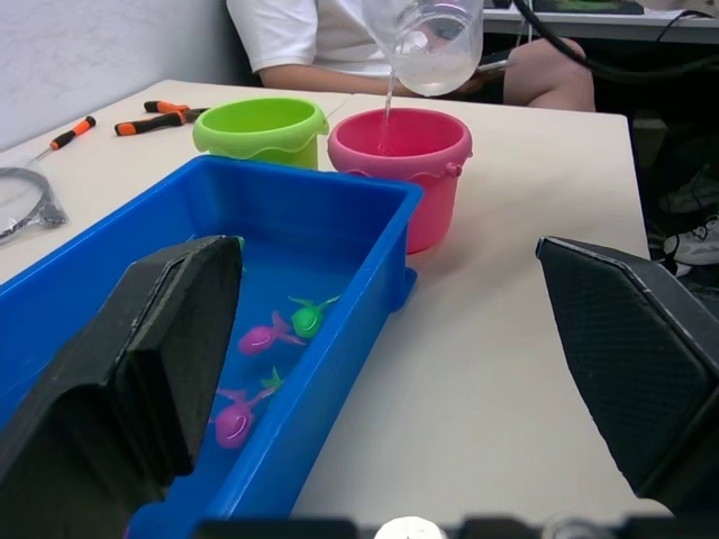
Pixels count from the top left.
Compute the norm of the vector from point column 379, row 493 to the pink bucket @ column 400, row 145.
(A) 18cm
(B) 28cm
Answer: (B)
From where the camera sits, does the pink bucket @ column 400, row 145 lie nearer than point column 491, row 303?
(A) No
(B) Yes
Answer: (A)
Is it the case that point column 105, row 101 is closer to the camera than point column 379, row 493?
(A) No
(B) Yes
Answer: (A)
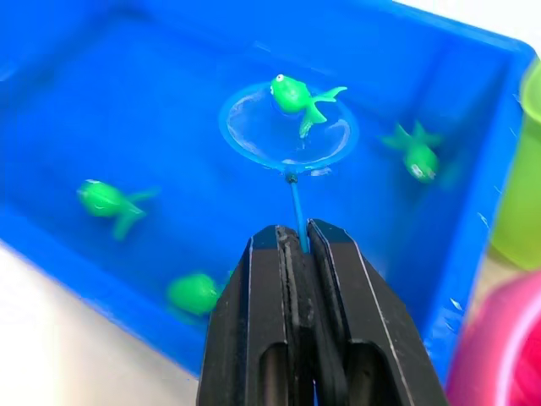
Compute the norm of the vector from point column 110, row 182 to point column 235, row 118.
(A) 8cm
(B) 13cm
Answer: (A)
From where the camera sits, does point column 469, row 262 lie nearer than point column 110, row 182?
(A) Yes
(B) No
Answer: (A)
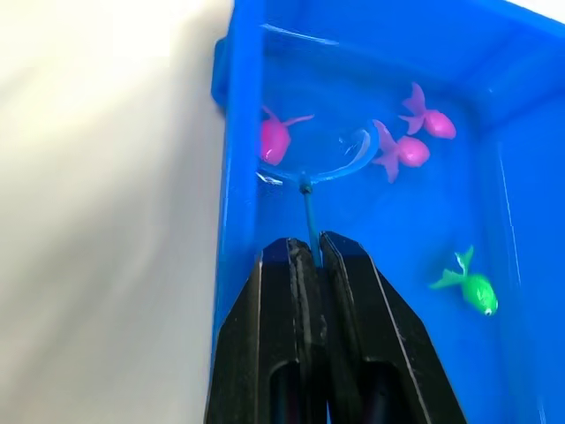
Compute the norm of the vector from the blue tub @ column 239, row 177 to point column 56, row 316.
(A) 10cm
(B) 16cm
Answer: (A)
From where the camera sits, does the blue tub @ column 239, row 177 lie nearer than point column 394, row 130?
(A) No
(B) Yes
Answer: (B)
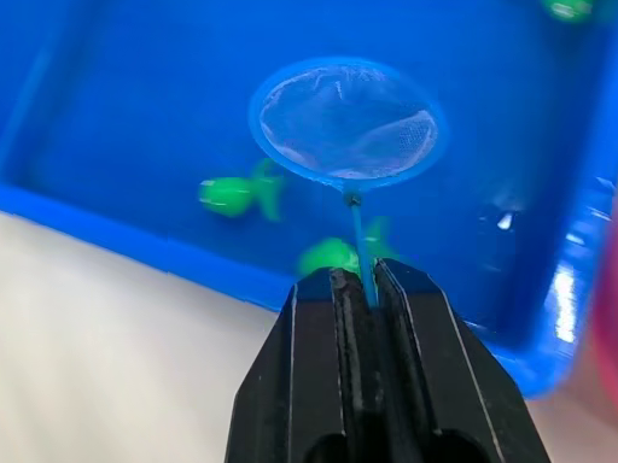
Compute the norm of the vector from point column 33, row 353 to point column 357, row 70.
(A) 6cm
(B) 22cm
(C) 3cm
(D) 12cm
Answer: (B)
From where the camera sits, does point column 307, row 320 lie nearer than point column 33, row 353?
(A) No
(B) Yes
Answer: (B)
